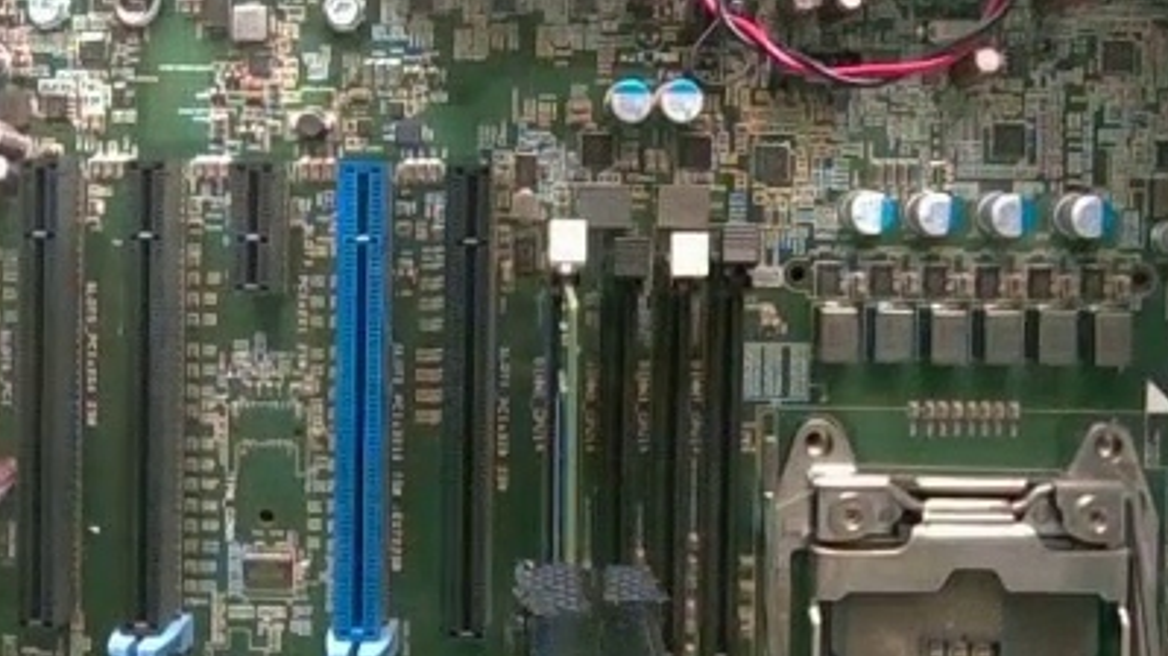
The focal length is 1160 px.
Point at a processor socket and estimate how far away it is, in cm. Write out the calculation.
Position in the image: (976, 557)
Edges: (769, 601), (1161, 609)
Size in pixels = √((1161 - 769)² + (609 - 601)²) = 392 px
True size ≈ 7.5 cm
Distance from the camera = focal length × true size / size in pixels = 1160 × 7.5 / 392 = 22.2 cm
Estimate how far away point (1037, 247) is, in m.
0.224
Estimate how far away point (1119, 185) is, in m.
0.224
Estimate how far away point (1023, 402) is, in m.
0.224
